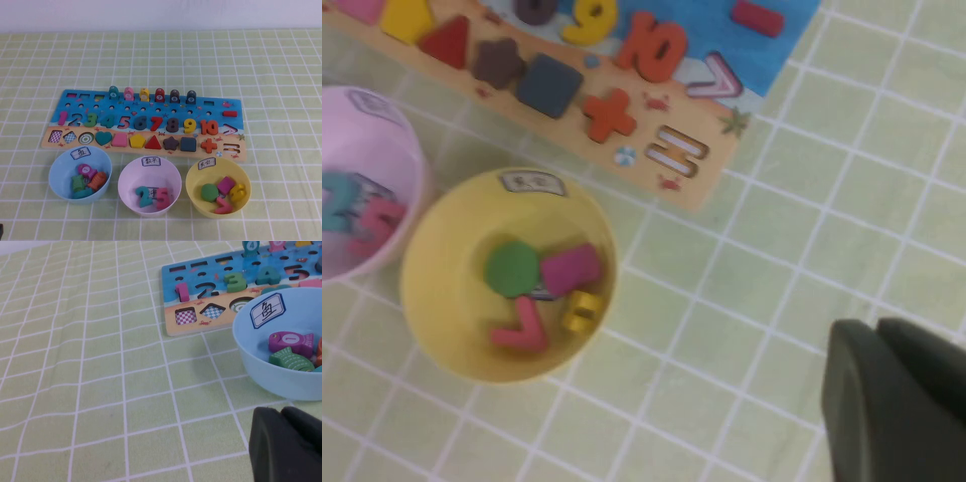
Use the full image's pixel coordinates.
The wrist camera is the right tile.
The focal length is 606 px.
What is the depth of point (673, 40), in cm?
39.8
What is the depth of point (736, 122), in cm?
38.8
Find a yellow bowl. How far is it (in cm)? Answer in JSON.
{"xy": [434, 291], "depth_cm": 36.0}
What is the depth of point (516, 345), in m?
0.367
